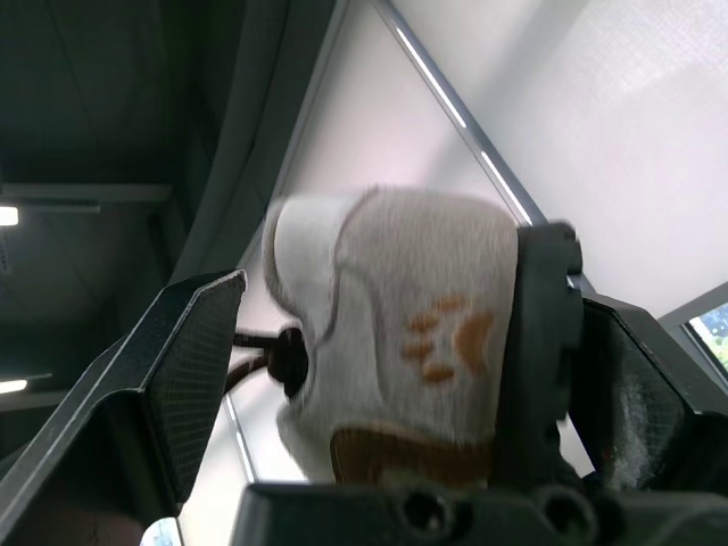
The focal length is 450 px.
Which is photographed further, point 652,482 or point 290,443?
point 290,443

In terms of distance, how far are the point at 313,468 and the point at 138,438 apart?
0.039m

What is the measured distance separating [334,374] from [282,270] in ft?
0.101

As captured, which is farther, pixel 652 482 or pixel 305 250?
pixel 305 250

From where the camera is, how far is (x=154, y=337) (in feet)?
0.232

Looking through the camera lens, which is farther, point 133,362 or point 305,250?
point 305,250

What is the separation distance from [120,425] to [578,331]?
72 mm

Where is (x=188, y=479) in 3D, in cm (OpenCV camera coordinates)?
(-2.9, 3.4, 7.5)

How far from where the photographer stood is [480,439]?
7.4 cm

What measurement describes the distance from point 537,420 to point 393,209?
4.6 centimetres

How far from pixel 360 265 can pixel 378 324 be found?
0.55 inches

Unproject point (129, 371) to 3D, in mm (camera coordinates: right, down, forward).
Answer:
(-34, 14, 64)

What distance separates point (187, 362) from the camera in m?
0.074

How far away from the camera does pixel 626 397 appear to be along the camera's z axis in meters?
0.073

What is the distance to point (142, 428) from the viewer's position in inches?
2.52

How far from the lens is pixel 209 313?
0.086m

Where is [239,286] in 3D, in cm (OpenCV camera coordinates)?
(-3.0, 0.3, 10.9)

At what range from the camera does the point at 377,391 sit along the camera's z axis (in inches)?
3.12

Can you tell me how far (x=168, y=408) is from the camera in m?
0.068

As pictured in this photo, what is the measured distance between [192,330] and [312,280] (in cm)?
2.9

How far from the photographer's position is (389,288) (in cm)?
7.9
